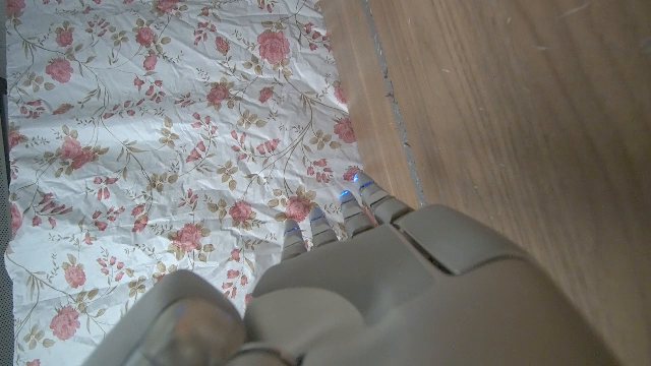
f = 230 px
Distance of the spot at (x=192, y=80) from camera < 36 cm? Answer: No
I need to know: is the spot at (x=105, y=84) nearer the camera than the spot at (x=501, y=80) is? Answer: No
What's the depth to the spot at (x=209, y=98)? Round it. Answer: ~56 cm
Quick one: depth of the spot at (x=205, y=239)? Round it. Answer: ~49 cm
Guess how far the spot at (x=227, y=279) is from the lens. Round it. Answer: ~47 cm
